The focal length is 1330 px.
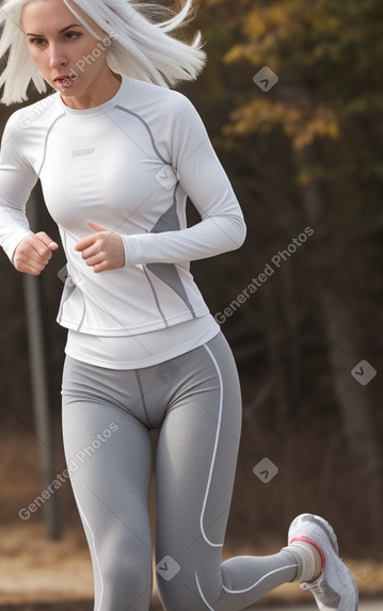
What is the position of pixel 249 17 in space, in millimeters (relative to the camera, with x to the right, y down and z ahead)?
(575, -2876, 13359)

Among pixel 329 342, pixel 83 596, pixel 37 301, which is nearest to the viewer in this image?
pixel 83 596

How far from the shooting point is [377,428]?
1705 centimetres

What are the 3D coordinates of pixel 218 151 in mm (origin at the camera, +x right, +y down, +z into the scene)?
(322, -1855, 16120)

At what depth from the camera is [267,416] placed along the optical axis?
18.1 m

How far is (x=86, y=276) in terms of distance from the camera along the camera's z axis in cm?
346

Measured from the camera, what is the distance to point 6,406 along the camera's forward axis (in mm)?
17184

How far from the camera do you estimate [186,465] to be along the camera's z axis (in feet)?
11.3

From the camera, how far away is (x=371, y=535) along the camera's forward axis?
51.2 ft

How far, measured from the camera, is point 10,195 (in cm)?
382

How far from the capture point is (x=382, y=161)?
13570 mm

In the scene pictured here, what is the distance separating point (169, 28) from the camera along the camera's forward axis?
12.2 feet

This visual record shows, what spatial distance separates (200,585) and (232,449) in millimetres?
368

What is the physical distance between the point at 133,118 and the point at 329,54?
1021 centimetres

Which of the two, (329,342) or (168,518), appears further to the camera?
(329,342)

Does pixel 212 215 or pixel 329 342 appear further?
pixel 329 342

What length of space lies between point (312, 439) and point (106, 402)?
13603mm

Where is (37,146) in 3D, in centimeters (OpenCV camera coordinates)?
(-42, -43, 362)

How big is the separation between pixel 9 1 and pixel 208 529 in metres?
1.48

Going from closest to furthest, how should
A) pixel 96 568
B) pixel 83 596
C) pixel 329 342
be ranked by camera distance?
pixel 96 568 < pixel 83 596 < pixel 329 342

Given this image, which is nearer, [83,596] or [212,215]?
[212,215]

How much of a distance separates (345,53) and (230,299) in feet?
15.6

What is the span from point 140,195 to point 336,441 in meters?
13.3
